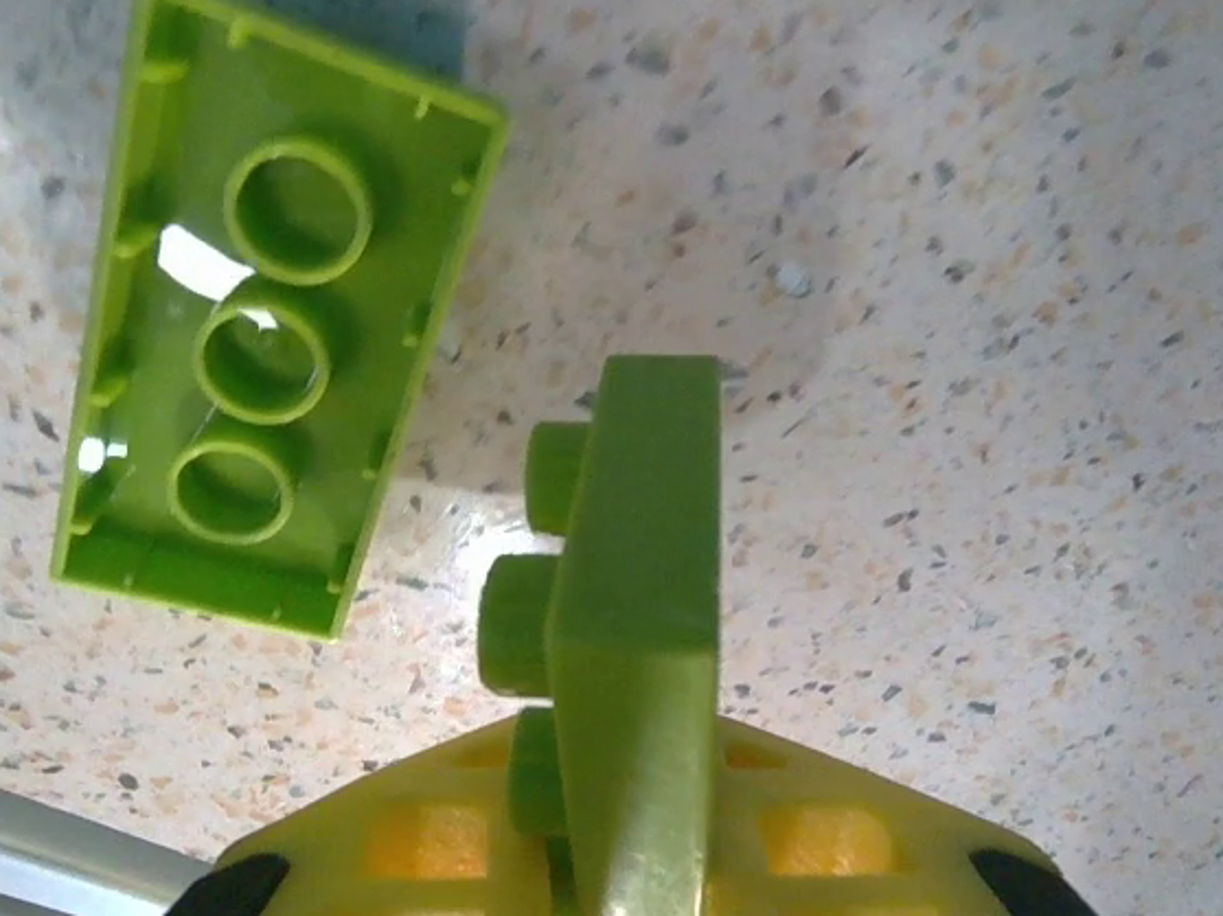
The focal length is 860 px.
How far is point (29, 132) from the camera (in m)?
0.08
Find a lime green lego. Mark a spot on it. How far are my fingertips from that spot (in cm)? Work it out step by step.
Where the fingertips would meet: pixel (625, 761), depth ≈ 9.3 cm
Lime green lego: pixel (299, 180), depth ≈ 8.0 cm
Forward = object depth − fingertip depth = 8.0 − 9.3 = -1.3 cm
Right of the fingertips ≈ -3.1 cm
Down from the fingertips ≈ -5.9 cm
Straight-line distance = √(forward² + right² + down²) = √((-1.3)² + (-3.1)² + (-5.9)²) = 6.8 cm
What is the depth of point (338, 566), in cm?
10.1
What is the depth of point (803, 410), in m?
0.11
